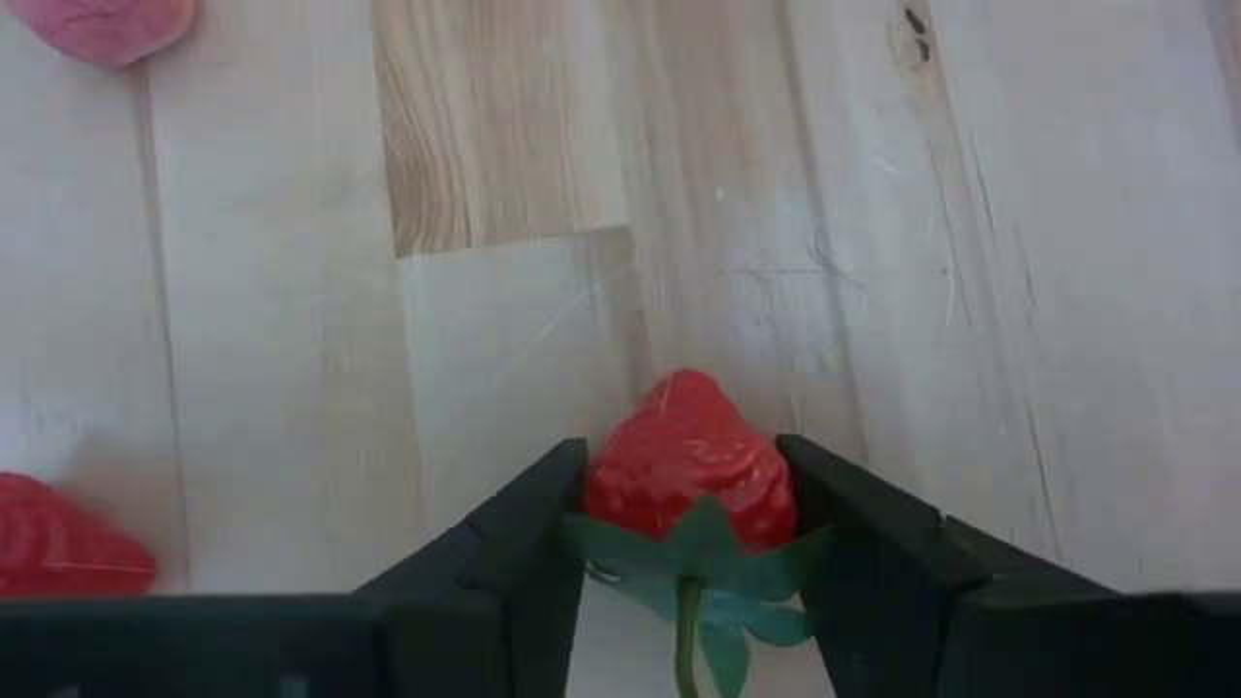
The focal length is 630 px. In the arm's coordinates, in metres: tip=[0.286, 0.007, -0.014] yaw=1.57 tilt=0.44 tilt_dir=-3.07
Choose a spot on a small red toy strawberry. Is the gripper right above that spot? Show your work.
Small red toy strawberry: pixel (691, 462)
Spot straight below the gripper: (682, 459)
Gap right in the picture ≈ -0.001 m
Gap up in the picture ≈ 0.002 m
Picture right, in the arm's axes = (cos(yaw), sin(yaw)) = (cos(1.57), sin(1.57)) = (0.001, 1.000)
Picture up, in the arm's axes = (-sin(yaw), cos(yaw)) = (-1.000, 0.001)
Move = gap right × picture right + gap up × picture up = -0.001 × (0.001, 1.000) + 0.002 × (-1.000, 0.001) = (-0.002, -0.001) m
New position = tip + move = (0.286, 0.007) + (-0.002, -0.001) = (0.284, 0.006) m
Length of the move = √((-0.002)² + (-0.001)²) = 0.002 m
Lined up (within 0.02 m)? 0.002 < 0.02, so yes
